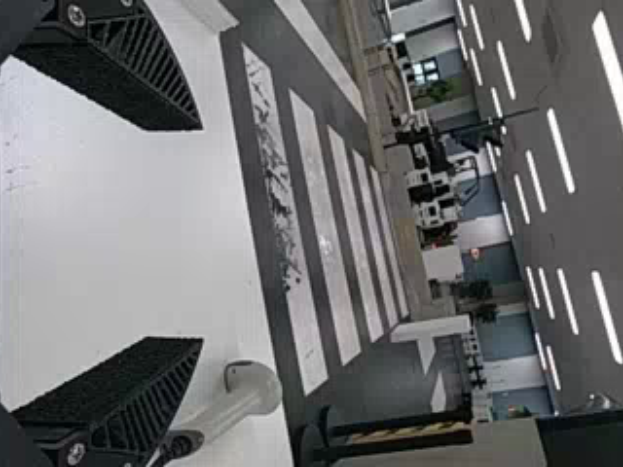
Given the spot at pixel 505,197 and the grey ceiling at 614,228, the farther one from the lens is the spot at pixel 505,197.
The extra depth of the spot at pixel 431,388 over the spot at pixel 357,308 is 2.84 m.
From the viewpoint of this photo, the spot at pixel 308,331 is 2.72 m away.
Seen from the camera, the spot at pixel 505,109 lies further off than the spot at pixel 12,156 by about 8.90 m.
Going straight from the spot at pixel 357,308 to the grey ceiling at 614,228 covers 3.08 m.
Going straight from the spot at pixel 382,131 to the spot at pixel 12,156 covers 7.08 m.
The 3D distance between the spot at pixel 308,331 and the spot at pixel 431,388 comes to 4.82 m.
